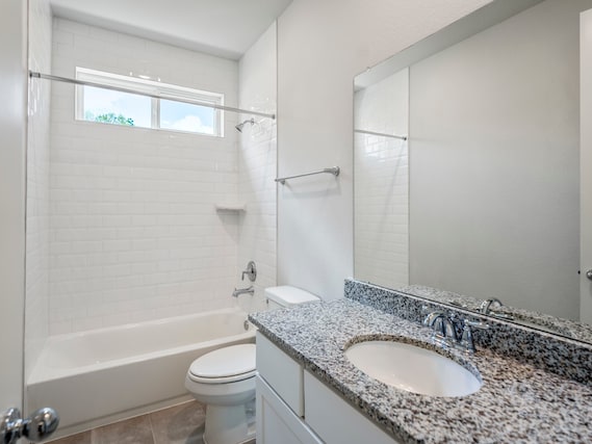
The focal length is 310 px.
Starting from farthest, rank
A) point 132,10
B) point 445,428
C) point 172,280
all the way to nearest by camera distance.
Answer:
point 172,280
point 132,10
point 445,428

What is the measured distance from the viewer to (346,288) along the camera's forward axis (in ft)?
5.33

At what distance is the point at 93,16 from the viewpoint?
2313mm

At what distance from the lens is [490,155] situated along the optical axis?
1.06m

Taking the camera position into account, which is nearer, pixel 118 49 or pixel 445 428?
pixel 445 428

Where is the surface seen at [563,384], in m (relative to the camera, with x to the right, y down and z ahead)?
(0.68, 0.41, 0.79)

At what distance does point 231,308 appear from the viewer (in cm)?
302

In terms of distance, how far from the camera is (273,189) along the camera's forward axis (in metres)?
2.48

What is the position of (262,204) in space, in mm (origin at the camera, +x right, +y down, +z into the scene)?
(-287, -152, 2640)

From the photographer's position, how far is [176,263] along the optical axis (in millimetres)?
2797

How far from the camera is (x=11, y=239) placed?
0.59 m

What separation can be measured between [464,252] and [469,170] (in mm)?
304

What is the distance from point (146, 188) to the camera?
105 inches

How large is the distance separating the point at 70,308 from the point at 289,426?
223 cm

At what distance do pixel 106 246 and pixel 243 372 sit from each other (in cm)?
165

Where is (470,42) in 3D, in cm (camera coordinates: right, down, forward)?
(63, -65, 112)

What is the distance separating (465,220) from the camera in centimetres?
115

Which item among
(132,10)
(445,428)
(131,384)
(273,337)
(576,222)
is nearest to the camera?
(445,428)

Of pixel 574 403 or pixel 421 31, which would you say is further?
pixel 421 31

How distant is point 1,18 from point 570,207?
1367 mm

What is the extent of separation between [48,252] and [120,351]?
3.11 ft

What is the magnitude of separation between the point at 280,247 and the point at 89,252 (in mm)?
1538

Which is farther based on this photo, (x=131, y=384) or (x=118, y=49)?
(x=118, y=49)
